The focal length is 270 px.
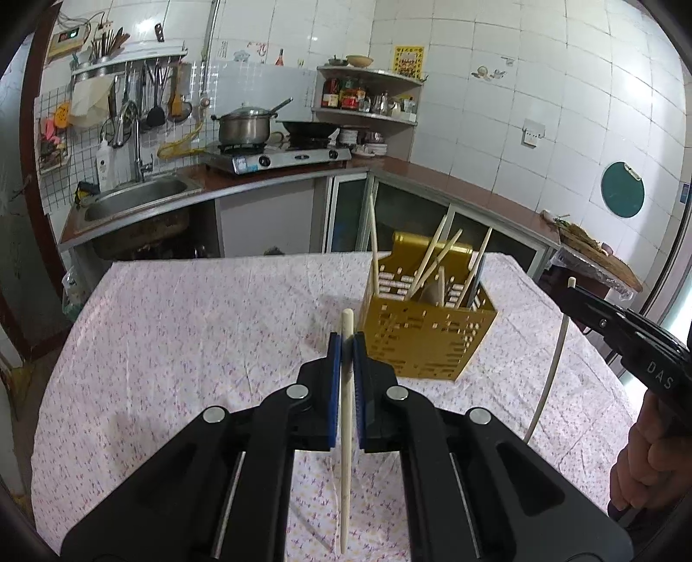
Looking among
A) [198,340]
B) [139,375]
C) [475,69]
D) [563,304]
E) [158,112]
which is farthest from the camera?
[475,69]

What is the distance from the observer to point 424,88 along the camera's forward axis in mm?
1536

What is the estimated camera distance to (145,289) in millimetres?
392

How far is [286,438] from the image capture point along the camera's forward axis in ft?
0.203

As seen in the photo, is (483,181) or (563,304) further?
(483,181)

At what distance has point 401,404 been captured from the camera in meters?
0.073

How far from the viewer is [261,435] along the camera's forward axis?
0.061 m

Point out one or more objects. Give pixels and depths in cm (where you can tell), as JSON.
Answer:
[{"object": "yellow utensil caddy", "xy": [426, 341], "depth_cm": 30.2}, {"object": "pale chopstick", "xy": [346, 432]}, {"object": "floral tablecloth", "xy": [194, 346], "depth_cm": 32.4}]

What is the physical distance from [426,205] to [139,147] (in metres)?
1.474

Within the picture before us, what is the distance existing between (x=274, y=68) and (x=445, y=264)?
165.5 cm

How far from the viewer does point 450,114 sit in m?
1.510

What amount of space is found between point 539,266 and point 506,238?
0.697ft

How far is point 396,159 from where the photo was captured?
6.228 ft

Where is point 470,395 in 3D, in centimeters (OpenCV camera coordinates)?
(17.5, 16.9, 32.0)

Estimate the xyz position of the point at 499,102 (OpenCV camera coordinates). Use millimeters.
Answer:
(999, -1128, 1246)

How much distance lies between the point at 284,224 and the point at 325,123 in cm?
58.5

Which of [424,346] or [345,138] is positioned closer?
[424,346]

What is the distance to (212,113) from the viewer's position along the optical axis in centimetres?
112.6
